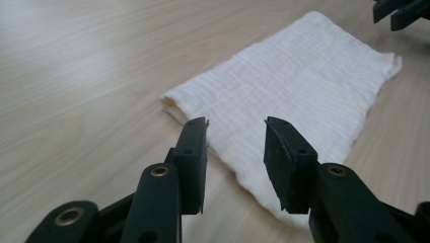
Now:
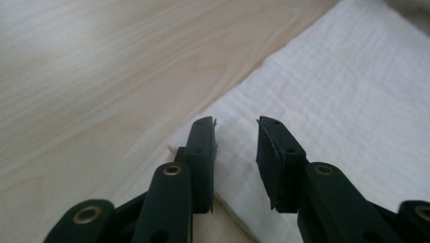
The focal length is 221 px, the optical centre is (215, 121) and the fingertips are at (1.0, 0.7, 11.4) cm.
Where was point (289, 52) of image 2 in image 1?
[250, 50]
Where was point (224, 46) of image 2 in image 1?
[206, 49]
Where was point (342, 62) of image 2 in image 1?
[289, 57]
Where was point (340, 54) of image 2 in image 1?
[288, 52]
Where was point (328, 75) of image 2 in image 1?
[277, 65]
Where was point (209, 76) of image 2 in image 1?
[192, 66]
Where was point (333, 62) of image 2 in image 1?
[281, 57]
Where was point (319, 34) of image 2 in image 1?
[275, 40]
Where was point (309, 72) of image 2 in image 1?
[263, 62]
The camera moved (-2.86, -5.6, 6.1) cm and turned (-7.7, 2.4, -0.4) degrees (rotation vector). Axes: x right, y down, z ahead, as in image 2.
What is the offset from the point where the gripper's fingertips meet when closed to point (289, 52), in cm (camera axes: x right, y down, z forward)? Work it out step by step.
In image 1: (250, 50)
Lens distortion: small
Without the rotation = (250, 50) rotated by (7.7, -2.4, 0.4) degrees = (243, 16)
Parallax in x = 243 - 289 = -46 px
Pixels from centre = 243 - 215 = 28 px
Depth = (focal length × move right - pixels from centre × move ahead) / parallax = (221 × (-2.86) - 28 × 6.1) / (-46) = (-632.06 - 170.8) / (-46) = -802.86 / (-46) = 17.5 cm
Right of the camera = (x - centre x) × depth / focal length = (289 - 215) × 17.5 / 221 = 5.9 cm
Down from the camera = (y - centre y) × depth / focal length = (52 - 121) × 17.5 / 221 = -5.5 cm
From the fingertips = (right, down, depth) - fingertips = (5.9, -5.5, 17.5) - (1.0, 0.7, 11.4) = (4.9, -6.2, 6.1) cm
If I closed now, would that point be between the fingertips? no
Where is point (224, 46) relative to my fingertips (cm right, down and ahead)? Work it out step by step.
In image 1: (206, 49)
Lens distortion: small
Without the rotation = (206, 49) rotated by (7.7, -2.4, 0.4) degrees = (197, 14)
Parallax in y = 14 - 46 = -32 px
Pixels from centre = 14 - 121 = -107 px
Depth = (focal length × move down - pixels from centre × move ahead) / parallax = (221 × (-5.6) - (-107) × 6.1) / (-32) = (-1237.6 - (-652.7)) / (-32) = -584.9 / (-32) = 18.3 cm
Right of the camera = (x - centre x) × depth / focal length = (224 - 215) × 18.3 / 221 = 0.7 cm
Down from the camera = (y - centre y) × depth / focal length = (46 - 121) × 18.3 / 221 = -6.2 cm
From the fingertips = (right, down, depth) - fingertips = (0.7, -6.2, 18.3) - (1.0, 0.7, 11.4) = (-0.3, -6.9, 6.9) cm
If I closed now, would that point be between the fingertips? no
